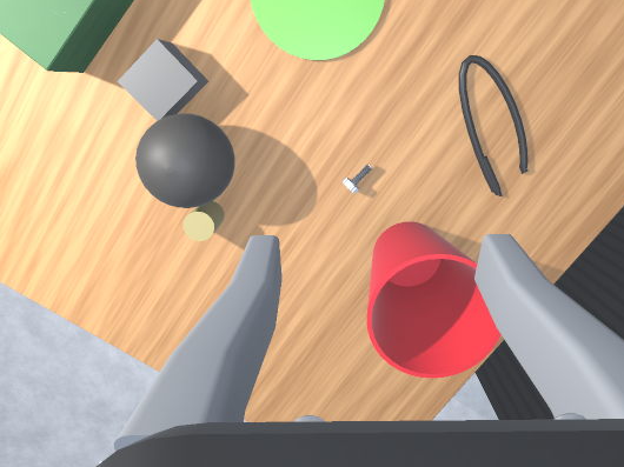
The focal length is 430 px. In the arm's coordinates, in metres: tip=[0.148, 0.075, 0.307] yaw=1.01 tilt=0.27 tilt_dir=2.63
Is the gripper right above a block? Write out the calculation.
Block: at (163, 80)
Spot straight below the gripper: (349, 147)
Gap right in the picture: about -0.130 m
Gap up in the picture: about 0.051 m
Picture right, in the arm's axes = (cos(yaw), sin(yaw)) = (cos(1.01), sin(1.01)) = (0.532, 0.847)
Picture up, in the arm's axes = (-sin(yaw), cos(yaw)) = (-0.847, 0.532)
Move = gap right * picture right + gap up * picture up = -0.130 * (0.532, 0.847) + 0.051 * (-0.847, 0.532) = (-0.112, -0.083) m
New position = tip + move = (0.148, 0.075) + (-0.112, -0.083) = (0.036, -0.008) m
Distance to move = sqrt((-0.112)^2 + (-0.083)^2) = 0.139 m
Lined up (within 0.02 m)? 0.139 >= 0.02, so no
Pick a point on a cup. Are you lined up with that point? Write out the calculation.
Cup: at (426, 305)
Spot straight below the gripper: (349, 147)
Gap right in the picture: about 0.059 m
Gap up in the picture: about -0.119 m
Picture right, in the arm's axes = (cos(yaw), sin(yaw)) = (cos(1.01), sin(1.01)) = (0.532, 0.847)
Picture up, in the arm's axes = (-sin(yaw), cos(yaw)) = (-0.847, 0.532)
Move = gap right * picture right + gap up * picture up = 0.059 * (0.532, 0.847) + (-0.119) * (-0.847, 0.532) = (0.132, -0.013) m
New position = tip + move = (0.148, 0.075) + (0.132, -0.013) = (0.280, 0.062) m
Distance to move = sqrt(0.132^2 + (-0.013)^2) = 0.133 m
Lined up (within 0.02 m)? 0.133 >= 0.02, so no
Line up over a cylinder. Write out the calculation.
Cylinder: at (204, 221)
Spot straight below the gripper: (349, 147)
Gap right in the picture: about -0.109 m
Gap up in the picture: about -0.051 m
Picture right, in the arm's axes = (cos(yaw), sin(yaw)) = (cos(1.01), sin(1.01)) = (0.532, 0.847)
Picture up, in the arm's axes = (-sin(yaw), cos(yaw)) = (-0.847, 0.532)
Move = gap right * picture right + gap up * picture up = -0.109 * (0.532, 0.847) + (-0.051) * (-0.847, 0.532) = (-0.015, -0.119) m
New position = tip + move = (0.148, 0.075) + (-0.015, -0.119) = (0.133, -0.044) m
Distance to move = sqrt((-0.015)^2 + (-0.119)^2) = 0.120 m
Lined up already (within 0.02 m)? 0.120 >= 0.02, so no
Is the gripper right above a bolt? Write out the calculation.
Bolt: at (357, 179)
Spot straight below the gripper: (349, 147)
Gap right in the picture: about 0.005 m
Gap up in the picture: about -0.024 m
Picture right, in the arm's axes = (cos(yaw), sin(yaw)) = (cos(1.01), sin(1.01)) = (0.532, 0.847)
Picture up, in the arm's axes = (-sin(yaw), cos(yaw)) = (-0.847, 0.532)
Move = gap right * picture right + gap up * picture up = 0.005 * (0.532, 0.847) + (-0.024) * (-0.847, 0.532) = (0.023, -0.009) m
New position = tip + move = (0.148, 0.075) + (0.023, -0.009) = (0.171, 0.066) m
Distance to move = sqrt(0.023^2 + (-0.009)^2) = 0.025 m
Lined up (within 0.02 m)? 0.025 >= 0.02, so no
